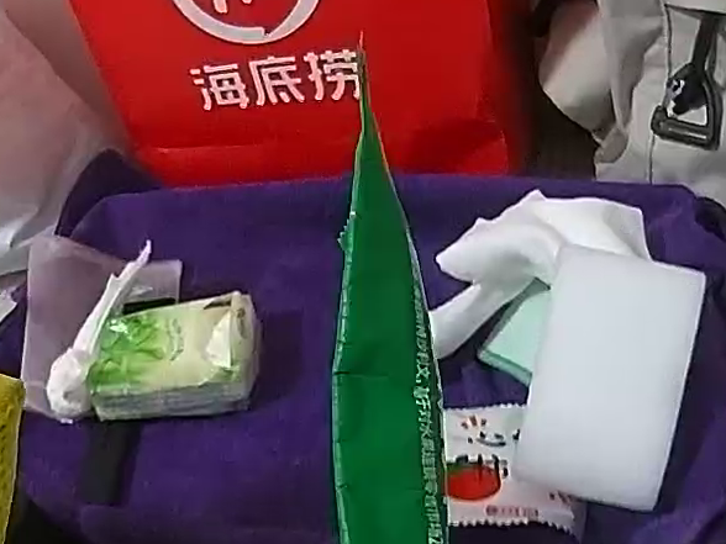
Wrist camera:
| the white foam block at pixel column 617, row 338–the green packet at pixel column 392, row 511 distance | 17.0 centimetres |
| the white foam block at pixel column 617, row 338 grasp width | 4.9 centimetres |
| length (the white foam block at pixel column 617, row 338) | 7.9 centimetres |
